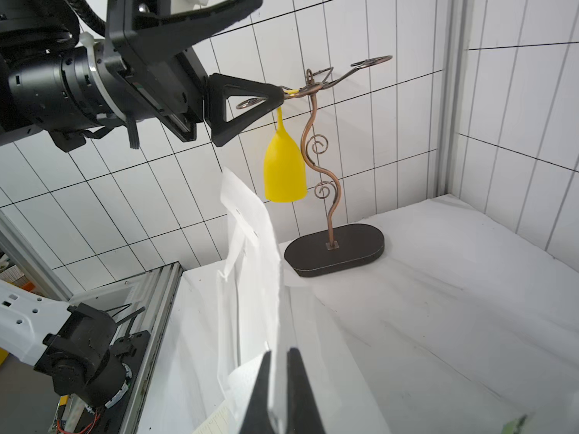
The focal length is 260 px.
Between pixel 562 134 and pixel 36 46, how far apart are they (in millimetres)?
644

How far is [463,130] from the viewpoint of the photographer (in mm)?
593

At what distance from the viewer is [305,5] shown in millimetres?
478

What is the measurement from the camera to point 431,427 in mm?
300

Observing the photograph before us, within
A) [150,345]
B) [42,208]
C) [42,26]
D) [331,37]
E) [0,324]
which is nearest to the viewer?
[42,26]

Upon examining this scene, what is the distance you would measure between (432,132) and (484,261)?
30.7 centimetres

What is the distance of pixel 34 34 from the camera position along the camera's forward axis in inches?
7.25

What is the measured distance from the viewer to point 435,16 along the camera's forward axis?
52.7 centimetres

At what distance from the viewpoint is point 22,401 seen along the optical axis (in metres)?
0.430

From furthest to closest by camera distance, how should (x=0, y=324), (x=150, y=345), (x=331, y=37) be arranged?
(x=331, y=37) → (x=150, y=345) → (x=0, y=324)

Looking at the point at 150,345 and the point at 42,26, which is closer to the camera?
the point at 42,26

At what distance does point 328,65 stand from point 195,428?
2.039ft

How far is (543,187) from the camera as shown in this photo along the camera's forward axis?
1.476 feet

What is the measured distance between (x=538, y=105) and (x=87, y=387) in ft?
2.602

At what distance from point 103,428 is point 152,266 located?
0.358 metres

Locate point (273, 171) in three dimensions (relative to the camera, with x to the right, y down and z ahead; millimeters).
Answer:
(-30, -75, 456)

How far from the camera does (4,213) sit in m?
0.536

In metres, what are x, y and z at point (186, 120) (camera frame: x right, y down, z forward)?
(-0.096, -0.083, 0.235)

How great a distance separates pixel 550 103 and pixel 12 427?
3.188 ft

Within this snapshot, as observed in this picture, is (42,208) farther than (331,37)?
Yes

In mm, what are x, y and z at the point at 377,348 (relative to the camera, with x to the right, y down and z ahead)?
(129, 181, 384)

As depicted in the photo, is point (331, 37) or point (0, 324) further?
point (331, 37)

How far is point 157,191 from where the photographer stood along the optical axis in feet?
1.889
